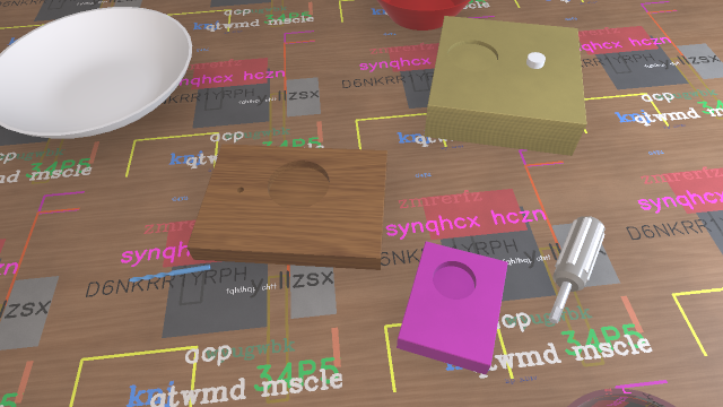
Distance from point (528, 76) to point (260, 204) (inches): 10
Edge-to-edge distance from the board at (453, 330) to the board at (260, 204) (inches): 1
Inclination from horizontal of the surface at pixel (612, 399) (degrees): 89
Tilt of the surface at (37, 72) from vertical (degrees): 56
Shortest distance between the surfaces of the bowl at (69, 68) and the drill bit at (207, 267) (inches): 5
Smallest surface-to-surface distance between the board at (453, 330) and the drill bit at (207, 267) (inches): 6
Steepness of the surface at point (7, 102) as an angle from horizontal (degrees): 44
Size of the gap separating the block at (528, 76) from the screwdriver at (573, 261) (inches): 3
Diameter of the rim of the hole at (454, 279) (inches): 1
